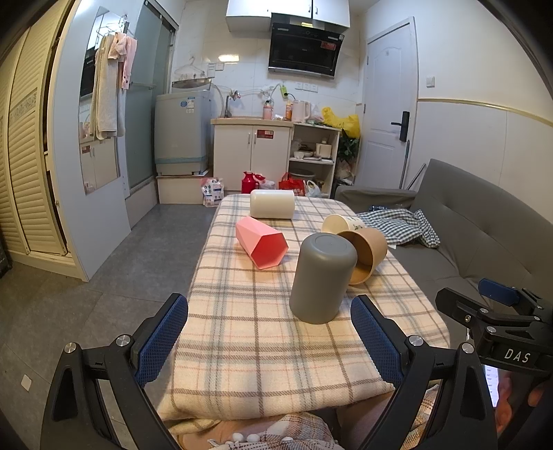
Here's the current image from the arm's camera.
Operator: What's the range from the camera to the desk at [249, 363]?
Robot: ~199 millimetres.
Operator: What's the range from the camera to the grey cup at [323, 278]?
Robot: ~221 millimetres.
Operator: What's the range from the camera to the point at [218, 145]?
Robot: ~1785 millimetres.
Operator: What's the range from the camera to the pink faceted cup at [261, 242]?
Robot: ~323 millimetres.
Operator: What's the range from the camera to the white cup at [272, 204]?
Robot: ~486 millimetres.
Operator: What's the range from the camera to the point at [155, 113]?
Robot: ~1472 millimetres.
